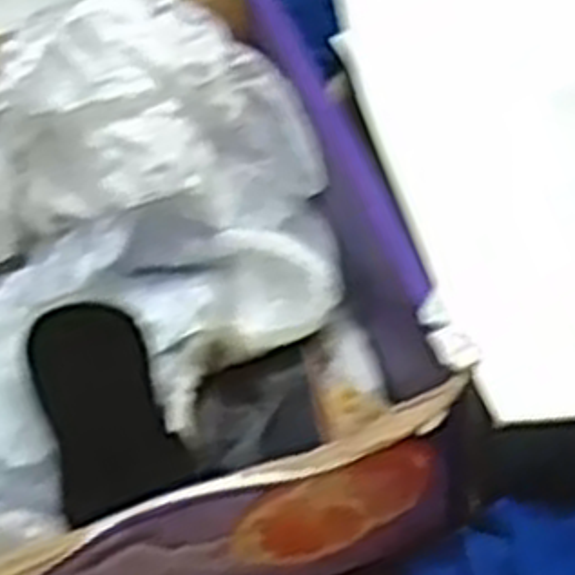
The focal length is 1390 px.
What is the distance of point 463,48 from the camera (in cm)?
82.9

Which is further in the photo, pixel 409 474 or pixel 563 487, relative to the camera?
pixel 563 487

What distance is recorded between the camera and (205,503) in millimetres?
614

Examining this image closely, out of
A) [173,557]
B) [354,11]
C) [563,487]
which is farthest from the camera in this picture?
[354,11]

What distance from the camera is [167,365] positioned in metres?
0.753

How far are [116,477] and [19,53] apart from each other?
0.789 ft

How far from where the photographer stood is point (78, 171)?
28.05 inches

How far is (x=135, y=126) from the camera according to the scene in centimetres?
69.4

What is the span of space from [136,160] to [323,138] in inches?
3.95

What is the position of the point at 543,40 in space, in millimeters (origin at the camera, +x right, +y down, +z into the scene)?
(153, -148, 827)

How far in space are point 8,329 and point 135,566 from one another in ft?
0.548

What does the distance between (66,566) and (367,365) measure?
207mm

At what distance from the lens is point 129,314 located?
71.2 cm

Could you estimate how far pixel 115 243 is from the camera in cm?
71.4

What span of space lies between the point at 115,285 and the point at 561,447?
0.256 m

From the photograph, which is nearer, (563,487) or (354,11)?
(563,487)

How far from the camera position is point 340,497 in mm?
647

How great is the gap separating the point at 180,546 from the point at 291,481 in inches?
2.38

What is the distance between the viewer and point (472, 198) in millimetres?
804

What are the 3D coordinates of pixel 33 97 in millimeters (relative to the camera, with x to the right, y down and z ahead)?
(-128, -96, 716)

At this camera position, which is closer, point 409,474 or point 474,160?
point 409,474

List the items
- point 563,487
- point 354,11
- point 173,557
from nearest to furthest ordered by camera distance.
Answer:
point 173,557
point 563,487
point 354,11

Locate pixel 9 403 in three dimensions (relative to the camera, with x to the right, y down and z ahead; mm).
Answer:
(-137, 58, 705)
